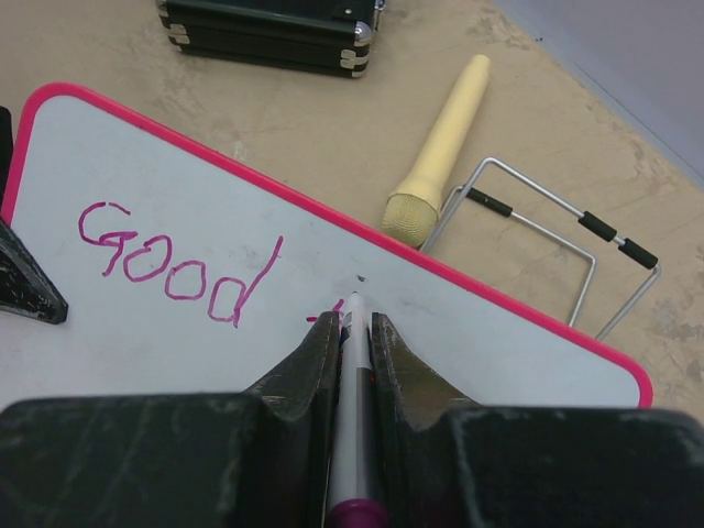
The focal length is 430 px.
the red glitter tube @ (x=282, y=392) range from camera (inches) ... not in frame
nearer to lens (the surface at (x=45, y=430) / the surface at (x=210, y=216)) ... surface at (x=45, y=430)
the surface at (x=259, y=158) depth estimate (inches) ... 16.4
